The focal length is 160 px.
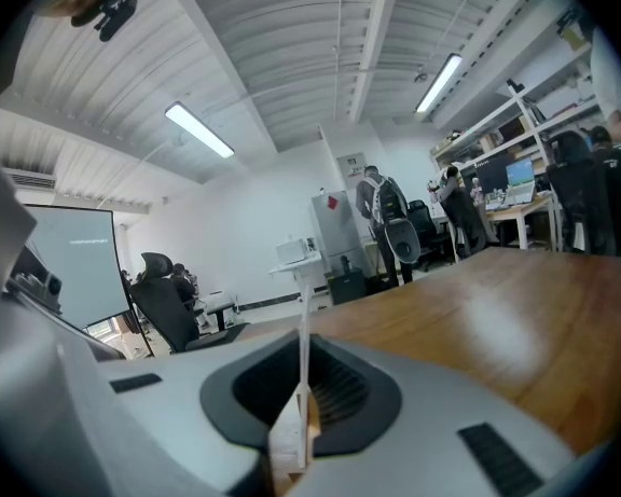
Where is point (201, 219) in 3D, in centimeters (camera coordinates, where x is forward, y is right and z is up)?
(289.7, -222.3, 58.9)

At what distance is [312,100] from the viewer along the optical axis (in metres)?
1.907

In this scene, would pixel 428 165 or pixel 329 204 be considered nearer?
pixel 329 204

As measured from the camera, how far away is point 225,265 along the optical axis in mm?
2905

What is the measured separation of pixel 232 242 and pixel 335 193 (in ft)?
6.766

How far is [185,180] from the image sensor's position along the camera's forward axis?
2517mm

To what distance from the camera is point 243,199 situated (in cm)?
283.8

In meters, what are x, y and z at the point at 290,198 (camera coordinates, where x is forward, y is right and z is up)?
(2.789, -0.351, 0.879)

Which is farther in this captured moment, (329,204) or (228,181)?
(228,181)

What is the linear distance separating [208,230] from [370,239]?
299.3 cm

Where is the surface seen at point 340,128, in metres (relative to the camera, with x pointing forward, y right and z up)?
(2.492, 0.542, 2.133)

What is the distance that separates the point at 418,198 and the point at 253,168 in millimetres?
3146

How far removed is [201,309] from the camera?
2.070 meters

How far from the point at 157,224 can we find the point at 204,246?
1.568 metres

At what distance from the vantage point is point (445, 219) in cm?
225.9

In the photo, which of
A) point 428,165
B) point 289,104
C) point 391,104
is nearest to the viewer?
point 289,104

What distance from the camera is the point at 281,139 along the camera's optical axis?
2.657 metres

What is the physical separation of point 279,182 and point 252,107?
1355 millimetres

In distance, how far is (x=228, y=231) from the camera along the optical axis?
9.431 ft

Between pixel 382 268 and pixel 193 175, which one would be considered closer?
pixel 382 268

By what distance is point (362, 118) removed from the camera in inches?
97.07

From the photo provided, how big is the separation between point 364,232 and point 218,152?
249.3cm

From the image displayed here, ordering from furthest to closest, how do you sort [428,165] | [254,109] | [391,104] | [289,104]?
[428,165] → [391,104] → [289,104] → [254,109]
